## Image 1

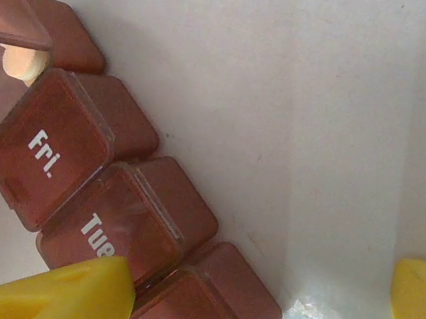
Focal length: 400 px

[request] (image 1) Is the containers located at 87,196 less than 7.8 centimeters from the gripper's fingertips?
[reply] Yes
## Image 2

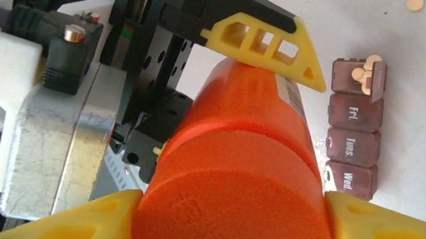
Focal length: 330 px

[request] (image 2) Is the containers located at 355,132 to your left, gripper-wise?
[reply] No
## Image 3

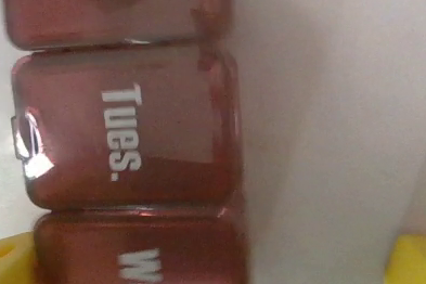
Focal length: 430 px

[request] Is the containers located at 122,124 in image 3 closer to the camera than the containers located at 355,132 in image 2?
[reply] Yes
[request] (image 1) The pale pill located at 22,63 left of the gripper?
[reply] Yes
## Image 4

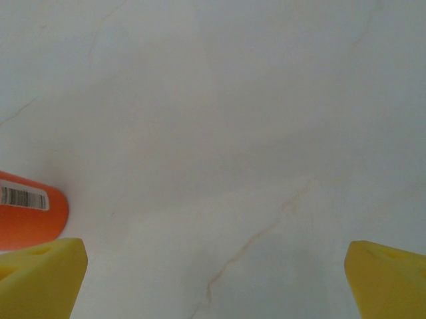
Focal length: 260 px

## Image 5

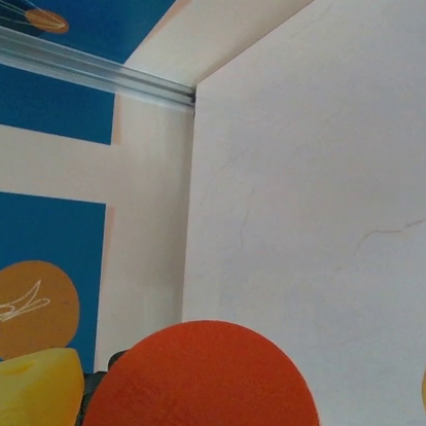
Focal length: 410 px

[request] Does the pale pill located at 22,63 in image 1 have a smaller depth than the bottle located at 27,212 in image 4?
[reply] Yes
